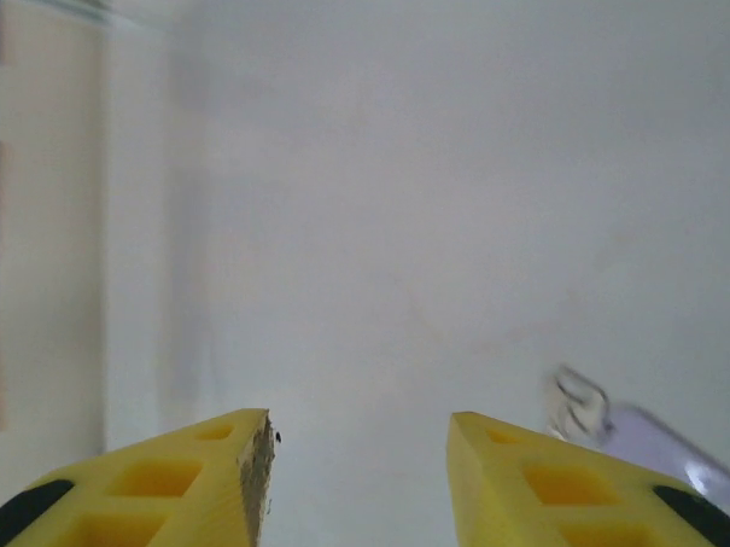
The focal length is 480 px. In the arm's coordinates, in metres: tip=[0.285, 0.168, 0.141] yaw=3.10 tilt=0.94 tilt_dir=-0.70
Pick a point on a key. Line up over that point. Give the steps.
Key: pixel (646, 438)
Going straight down, the gripper lands at: (604, 365)
Offset right in the image ≈ 0.014 m
Offset up in the image ≈ -0.024 m
Image right, in the arm's axes = (cos(yaw), sin(yaw)) = (cos(3.10), sin(3.10)) = (-0.999, 0.042)
Image up, in the arm's axes = (-sin(yaw), cos(yaw)) = (-0.042, -0.999)
Move = offset right * image right + offset up * image up = 0.014 * (-0.999, 0.042) + (-0.024) * (-0.042, -0.999) = (-0.013, 0.025) m
Goal = tip + move = (0.285, 0.168) + (-0.013, 0.025) = (0.272, 0.193) m
Distance to move = sqrt((-0.013)^2 + 0.025^2) = 0.028 m
Lined up already (within 0.02 m)? 0.028 >= 0.02, so no
